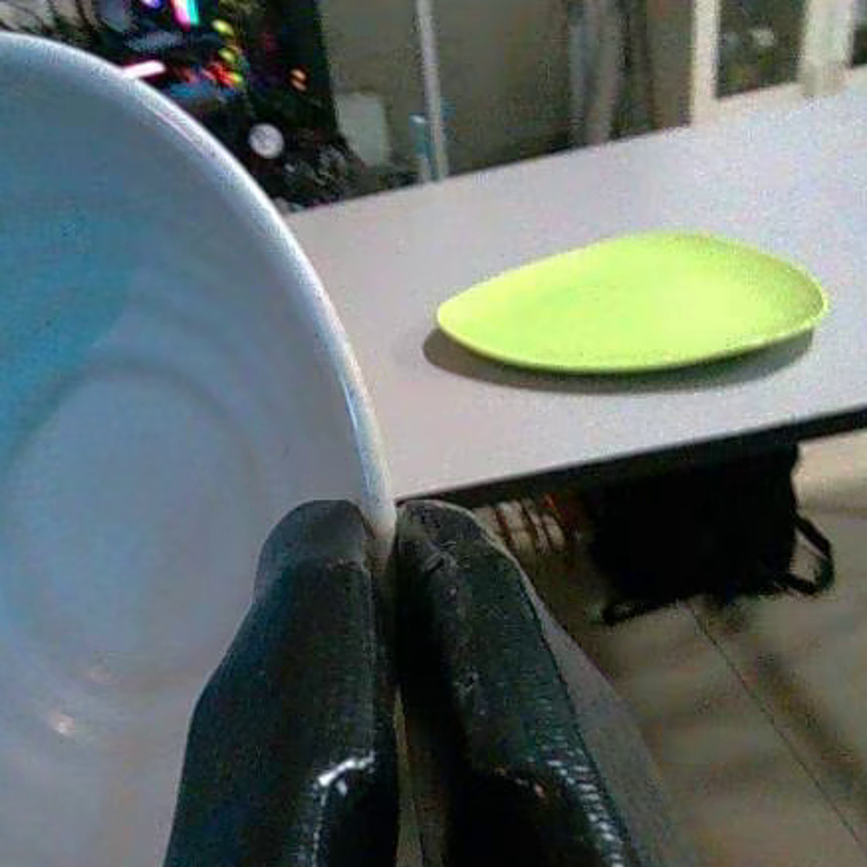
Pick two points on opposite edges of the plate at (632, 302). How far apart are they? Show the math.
Real size ≈ 22.0 cm
Opposite edges: (442, 328), (811, 279)
Apparent size = sqrt((811 - 442)^2 + (328 - 279)^2) = 372 px
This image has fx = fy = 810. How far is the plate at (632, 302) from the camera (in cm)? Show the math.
Depth = focal length * real size / apparent size = 810 * 22.0 / 372 = 47.9 cm
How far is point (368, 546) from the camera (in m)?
0.09
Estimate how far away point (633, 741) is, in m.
0.06
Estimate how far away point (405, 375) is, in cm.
51.2
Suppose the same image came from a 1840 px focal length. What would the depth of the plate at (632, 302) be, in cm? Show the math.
Depth = focal length * real size / apparent size = 1840 * 22.0 / 372 = 108.8 cm
